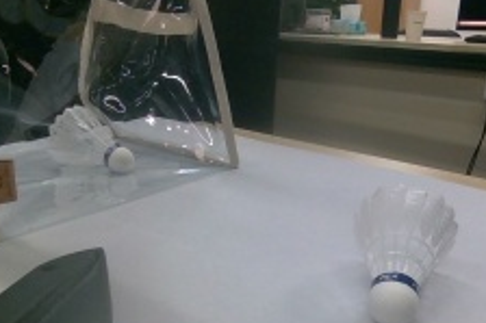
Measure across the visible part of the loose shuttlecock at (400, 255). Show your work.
Physical size ≈ 5.0 cm
Endpoints: (356, 233), (432, 271)
Size in the image = sqrt((432 - 356)^2 + (271 - 233)^2) = 85 px
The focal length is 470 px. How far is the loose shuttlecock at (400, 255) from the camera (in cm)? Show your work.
Distance from the camera = focal length * physical size / size in the image = 470 * 5.0 / 85 = 27.6 cm
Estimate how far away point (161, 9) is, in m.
0.403
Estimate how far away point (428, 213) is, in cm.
26.8
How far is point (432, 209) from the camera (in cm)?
27.0
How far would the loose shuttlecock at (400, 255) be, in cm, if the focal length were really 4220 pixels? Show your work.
Distance from the camera = focal length * physical size / size in the image = 4220 * 5.0 / 85 = 248.2 cm
